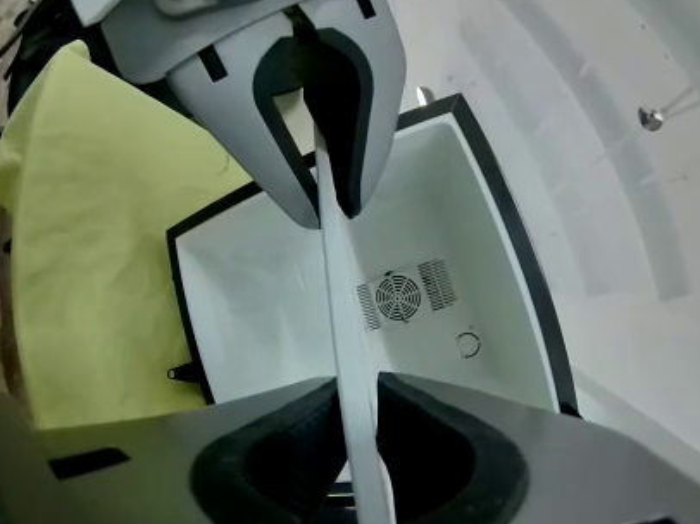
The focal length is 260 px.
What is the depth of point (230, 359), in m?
0.347
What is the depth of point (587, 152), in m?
2.224
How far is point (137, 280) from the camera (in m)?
0.293
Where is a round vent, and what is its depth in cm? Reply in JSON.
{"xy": [397, 293], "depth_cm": 46.7}
